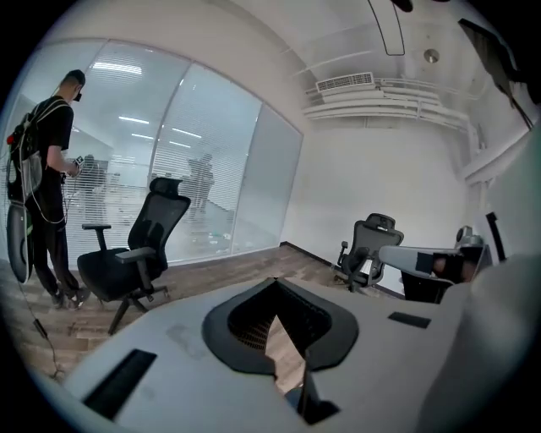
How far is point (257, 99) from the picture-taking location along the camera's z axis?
4.433 ft

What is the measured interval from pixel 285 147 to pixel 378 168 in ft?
4.929

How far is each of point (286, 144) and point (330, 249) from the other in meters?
1.901

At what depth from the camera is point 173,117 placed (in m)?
0.843

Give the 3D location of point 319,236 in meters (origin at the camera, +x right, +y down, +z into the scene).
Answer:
(0.823, 0.358, 2.164)

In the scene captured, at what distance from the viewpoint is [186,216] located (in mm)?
1217

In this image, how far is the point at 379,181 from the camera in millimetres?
1554

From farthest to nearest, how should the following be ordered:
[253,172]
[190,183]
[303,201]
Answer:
1. [303,201]
2. [253,172]
3. [190,183]

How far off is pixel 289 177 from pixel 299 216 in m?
0.757

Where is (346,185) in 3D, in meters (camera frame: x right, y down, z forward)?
(1.196, -0.496, 1.880)

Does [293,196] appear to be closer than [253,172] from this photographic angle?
No

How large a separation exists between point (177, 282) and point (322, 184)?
2.448 meters

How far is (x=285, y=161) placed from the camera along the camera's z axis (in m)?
2.011

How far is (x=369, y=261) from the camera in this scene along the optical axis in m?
1.053

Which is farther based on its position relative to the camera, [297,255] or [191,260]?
[297,255]

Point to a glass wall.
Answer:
[212, 170]

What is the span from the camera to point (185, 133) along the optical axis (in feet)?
3.202

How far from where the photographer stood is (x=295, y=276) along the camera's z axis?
159.4 cm
